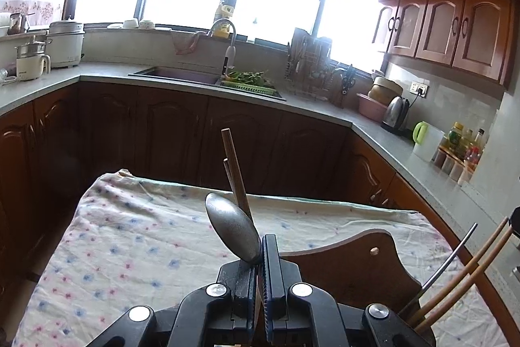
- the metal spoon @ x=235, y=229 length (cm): 3
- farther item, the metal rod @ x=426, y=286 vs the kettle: kettle
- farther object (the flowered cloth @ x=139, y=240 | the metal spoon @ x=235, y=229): flowered cloth
